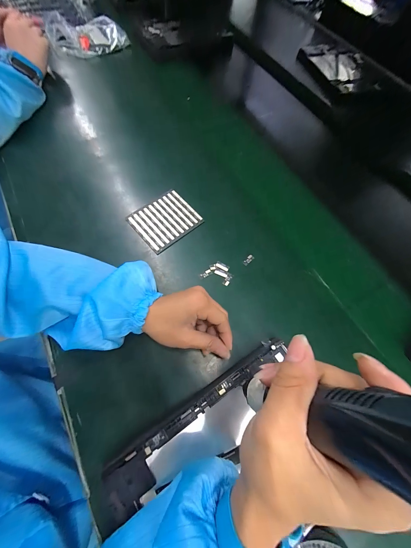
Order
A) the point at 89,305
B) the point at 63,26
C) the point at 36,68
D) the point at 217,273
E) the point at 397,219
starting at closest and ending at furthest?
the point at 89,305 < the point at 217,273 < the point at 36,68 < the point at 63,26 < the point at 397,219

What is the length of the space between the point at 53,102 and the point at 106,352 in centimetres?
56.8

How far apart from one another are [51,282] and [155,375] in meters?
0.168

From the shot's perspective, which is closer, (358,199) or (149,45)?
(149,45)

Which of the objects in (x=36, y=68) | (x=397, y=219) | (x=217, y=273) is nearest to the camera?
(x=217, y=273)

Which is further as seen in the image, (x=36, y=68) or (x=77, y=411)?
(x=36, y=68)

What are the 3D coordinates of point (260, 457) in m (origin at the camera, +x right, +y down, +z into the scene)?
(0.030, 0.101, 0.117)

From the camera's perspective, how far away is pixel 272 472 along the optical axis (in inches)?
4.53

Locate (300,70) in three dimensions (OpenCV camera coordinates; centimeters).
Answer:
(29.1, -62.4, 65.8)

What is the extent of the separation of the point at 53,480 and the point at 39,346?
0.213m

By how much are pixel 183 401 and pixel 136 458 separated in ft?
0.228

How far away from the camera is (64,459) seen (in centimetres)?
25.9

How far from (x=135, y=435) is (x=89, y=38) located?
84.2cm

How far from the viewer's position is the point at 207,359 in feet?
0.940

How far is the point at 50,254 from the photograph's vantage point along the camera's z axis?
0.272m

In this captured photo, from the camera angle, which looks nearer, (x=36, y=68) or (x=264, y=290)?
(x=264, y=290)

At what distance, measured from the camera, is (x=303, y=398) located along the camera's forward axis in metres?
0.117

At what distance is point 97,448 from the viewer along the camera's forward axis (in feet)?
0.772

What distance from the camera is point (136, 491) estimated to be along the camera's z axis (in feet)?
0.689

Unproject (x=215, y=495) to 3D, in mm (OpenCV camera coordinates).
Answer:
(8, 168, 162)

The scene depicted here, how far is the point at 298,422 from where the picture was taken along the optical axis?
0.113 meters

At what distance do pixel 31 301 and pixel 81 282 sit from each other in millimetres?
56

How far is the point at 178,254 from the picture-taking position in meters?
0.339
